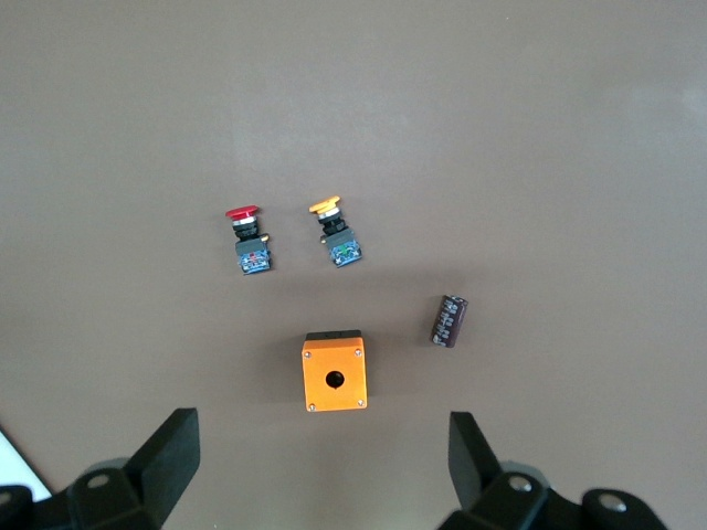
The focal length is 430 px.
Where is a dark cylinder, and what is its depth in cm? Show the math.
Position in the image: (447, 320)
Endpoints: (441, 345), (456, 296)
Size in the image = sqrt((456 - 441)**2 + (345 - 296)**2) = 51 px
Actual size ~ 6.4 cm
Depth = focal length * actual size / size in the image = 430 * 6.4 / 51 = 54.0 cm
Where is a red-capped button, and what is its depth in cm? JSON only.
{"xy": [250, 237], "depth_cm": 50.8}
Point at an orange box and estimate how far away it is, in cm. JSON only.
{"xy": [333, 373], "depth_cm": 51.7}
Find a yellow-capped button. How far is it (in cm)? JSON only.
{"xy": [335, 234], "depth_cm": 50.6}
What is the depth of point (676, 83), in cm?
51.6
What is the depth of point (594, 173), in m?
0.53
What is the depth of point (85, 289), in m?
0.53
